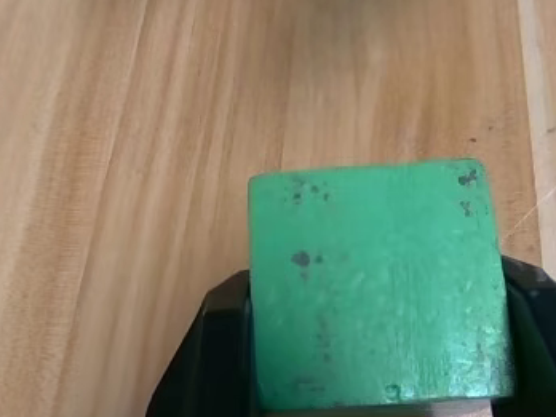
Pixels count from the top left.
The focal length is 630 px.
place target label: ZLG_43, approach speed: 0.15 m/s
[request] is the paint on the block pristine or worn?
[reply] worn, with chips and dark marks
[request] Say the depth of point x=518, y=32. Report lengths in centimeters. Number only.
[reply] 23
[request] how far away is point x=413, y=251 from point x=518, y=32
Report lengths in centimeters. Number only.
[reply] 16
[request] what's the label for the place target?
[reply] The place target label is ZLG_43.
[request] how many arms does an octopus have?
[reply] eight arms
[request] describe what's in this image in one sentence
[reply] A scuffed green block sits between two black gripper fingers above a light brown wood-grain surface.
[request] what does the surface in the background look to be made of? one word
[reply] Wood
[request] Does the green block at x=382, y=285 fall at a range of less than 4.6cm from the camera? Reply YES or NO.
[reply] NO
